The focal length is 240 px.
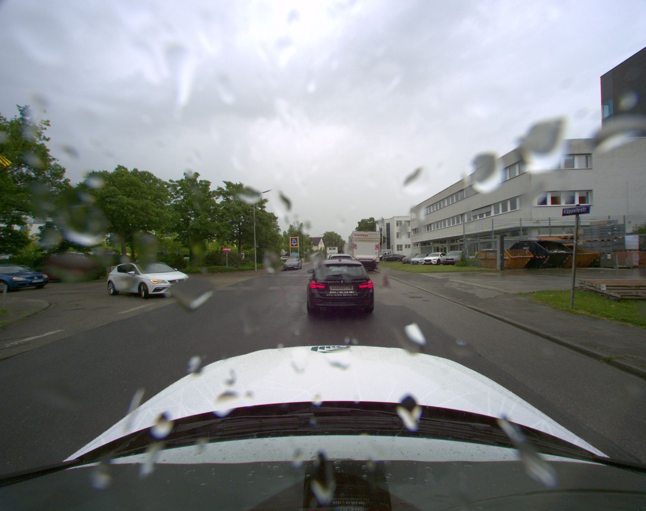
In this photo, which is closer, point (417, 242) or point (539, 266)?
point (539, 266)

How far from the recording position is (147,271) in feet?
36.7

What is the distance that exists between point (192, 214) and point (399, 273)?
2345cm

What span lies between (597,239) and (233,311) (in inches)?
983

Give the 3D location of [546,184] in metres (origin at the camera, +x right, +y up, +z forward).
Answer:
(22.06, 6.91, 24.36)

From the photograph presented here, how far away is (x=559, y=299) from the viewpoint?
7.12 meters

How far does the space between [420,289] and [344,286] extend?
267 inches

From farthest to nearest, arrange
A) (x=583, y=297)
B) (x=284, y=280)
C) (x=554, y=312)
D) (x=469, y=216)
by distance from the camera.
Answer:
(x=469, y=216), (x=284, y=280), (x=583, y=297), (x=554, y=312)

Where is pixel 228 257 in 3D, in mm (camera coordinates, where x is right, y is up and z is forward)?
(-10283, -354, 25121)

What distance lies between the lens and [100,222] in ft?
53.8

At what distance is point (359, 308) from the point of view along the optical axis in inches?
227

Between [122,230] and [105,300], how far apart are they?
14.7 m

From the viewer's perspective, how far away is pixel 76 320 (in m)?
6.45

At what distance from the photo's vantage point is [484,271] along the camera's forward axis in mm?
16769

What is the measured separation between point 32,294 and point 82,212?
247 inches

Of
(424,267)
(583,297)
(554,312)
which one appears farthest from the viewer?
(424,267)

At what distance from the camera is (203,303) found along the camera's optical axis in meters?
8.23

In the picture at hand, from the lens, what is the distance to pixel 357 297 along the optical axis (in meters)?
5.76

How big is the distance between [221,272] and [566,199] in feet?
137

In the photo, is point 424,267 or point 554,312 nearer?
point 554,312

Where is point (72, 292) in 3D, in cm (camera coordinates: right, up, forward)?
(-1277, -190, 1209)

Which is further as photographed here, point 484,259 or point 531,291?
point 484,259

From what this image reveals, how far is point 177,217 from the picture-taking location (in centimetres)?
2097
